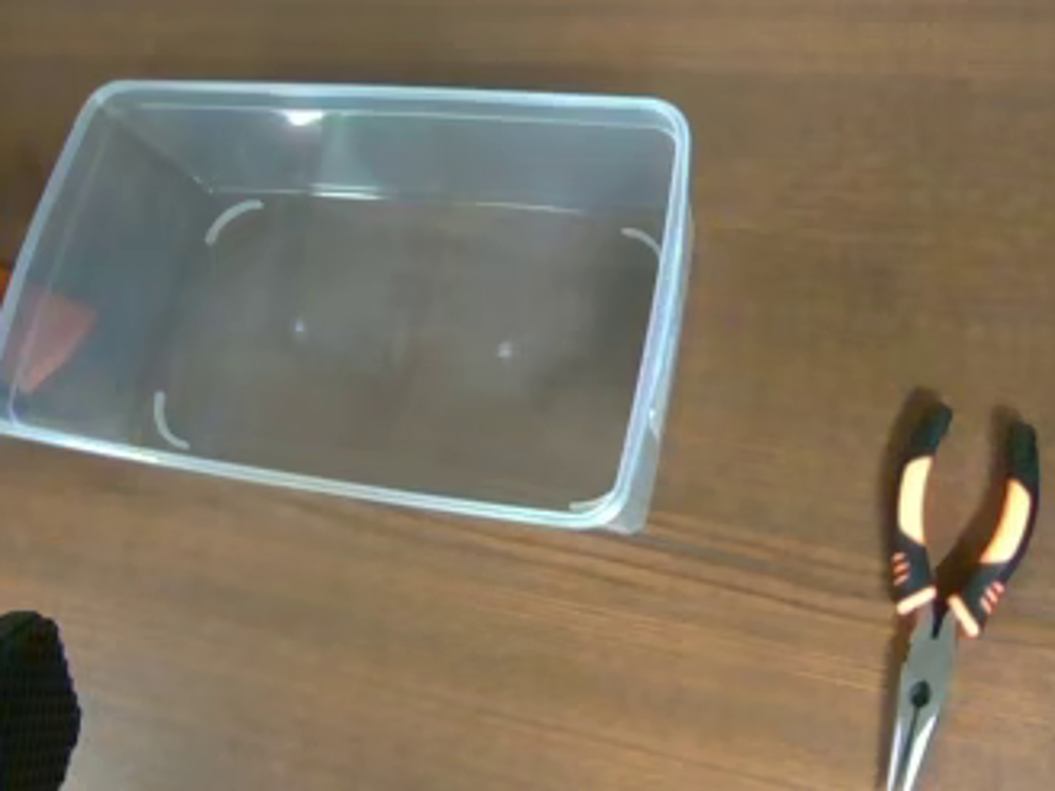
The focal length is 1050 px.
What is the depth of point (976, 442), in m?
0.463
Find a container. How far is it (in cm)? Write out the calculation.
Location: (368, 265)
Edge pixels: (311, 489), (368, 87)
Span in pixels = sqrt((368 - 311)**2 + (489 - 87)**2) = 406 px
Physical span ~ 20.6 cm
Distance from the camera = focal length * physical span / span in pixels = 1050 * 20.6 / 406 = 53.3 cm
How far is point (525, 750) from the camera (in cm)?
46.2
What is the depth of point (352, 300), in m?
0.569
